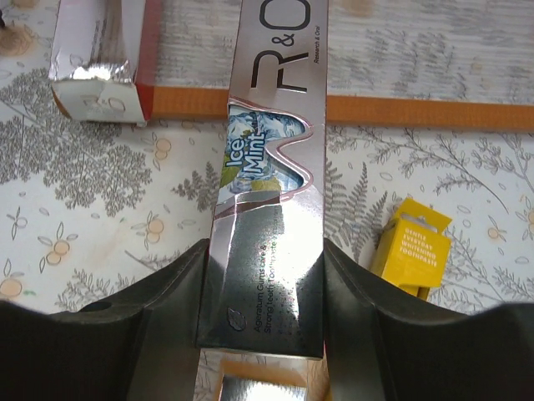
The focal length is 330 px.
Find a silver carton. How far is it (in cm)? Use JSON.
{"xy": [262, 296], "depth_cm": 12.1}
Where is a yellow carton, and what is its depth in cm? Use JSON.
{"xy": [410, 258], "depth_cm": 20.5}
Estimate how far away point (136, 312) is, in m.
0.069
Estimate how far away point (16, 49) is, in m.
0.243
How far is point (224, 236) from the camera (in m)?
0.130
